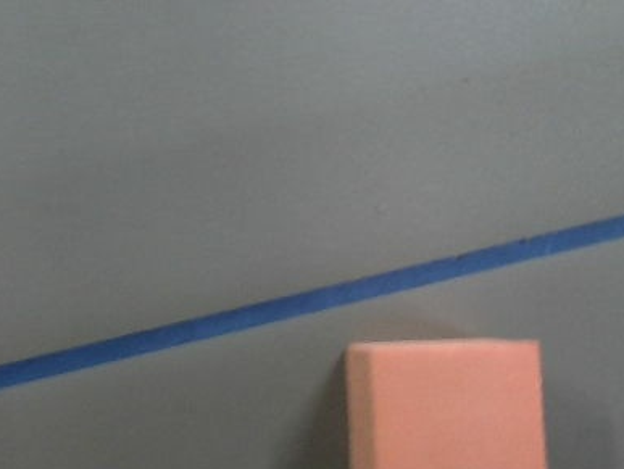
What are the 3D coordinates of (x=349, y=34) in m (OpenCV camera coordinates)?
(0.017, -0.090, 0.346)

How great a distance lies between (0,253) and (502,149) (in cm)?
22.6

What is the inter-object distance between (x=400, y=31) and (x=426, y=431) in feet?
0.597

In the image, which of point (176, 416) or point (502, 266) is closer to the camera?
point (176, 416)

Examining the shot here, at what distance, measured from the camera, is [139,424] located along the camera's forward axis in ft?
1.024

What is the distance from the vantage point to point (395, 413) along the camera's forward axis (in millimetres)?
266

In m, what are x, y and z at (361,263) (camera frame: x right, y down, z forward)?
(0.022, 0.013, 0.333)

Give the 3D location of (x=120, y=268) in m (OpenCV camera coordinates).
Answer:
(-0.083, 0.015, 0.320)

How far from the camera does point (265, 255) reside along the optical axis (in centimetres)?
32.8

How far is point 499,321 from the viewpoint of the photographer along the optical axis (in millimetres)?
336

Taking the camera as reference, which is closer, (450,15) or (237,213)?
(237,213)

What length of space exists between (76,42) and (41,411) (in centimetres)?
16.1

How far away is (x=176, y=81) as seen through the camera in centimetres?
33.4

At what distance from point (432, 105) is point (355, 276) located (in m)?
0.086

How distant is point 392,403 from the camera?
0.266 meters

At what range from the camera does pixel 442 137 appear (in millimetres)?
344

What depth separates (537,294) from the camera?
340 millimetres

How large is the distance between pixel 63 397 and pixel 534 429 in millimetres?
189

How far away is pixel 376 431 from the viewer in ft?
0.868

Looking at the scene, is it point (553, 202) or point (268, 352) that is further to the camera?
point (553, 202)

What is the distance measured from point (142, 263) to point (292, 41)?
0.120m
